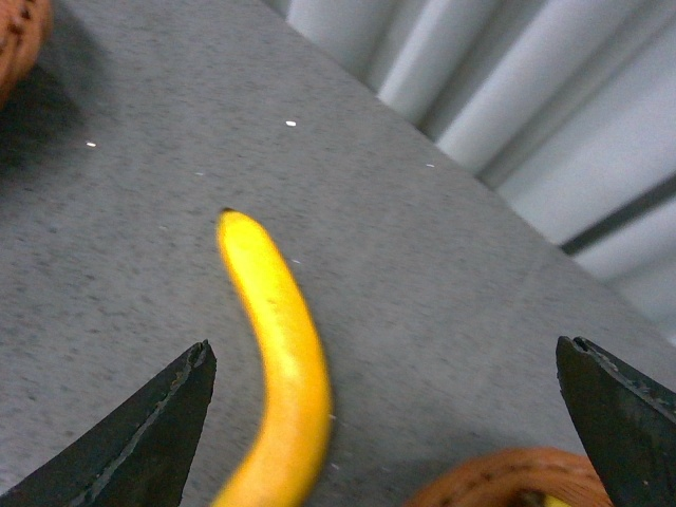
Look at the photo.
(1) Which lies at the greater depth: the point at (250, 91) or the point at (300, 479)?
Solution: point at (250, 91)
(2) the table banana seen at (278, 350) further than 50 centimetres from cam
Yes or no?
Solution: no
(3) Could you check which is nearer to the camera, the point at (134, 40) or the point at (17, 424)?
Solution: point at (17, 424)
(4) Now determine: the point at (32, 353) or the point at (66, 167), which is farther from the camera?
Solution: point at (66, 167)
